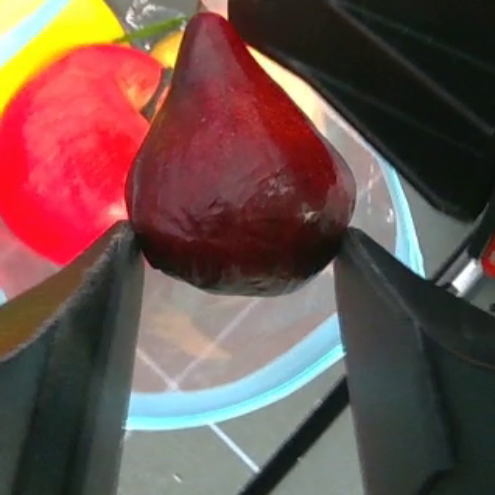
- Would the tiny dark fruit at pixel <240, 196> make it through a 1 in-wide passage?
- No.
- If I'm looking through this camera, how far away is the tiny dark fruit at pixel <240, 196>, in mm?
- 121 mm.
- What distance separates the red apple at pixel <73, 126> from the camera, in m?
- 0.188 m.
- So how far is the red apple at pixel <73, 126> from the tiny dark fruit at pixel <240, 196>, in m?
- 0.087 m.
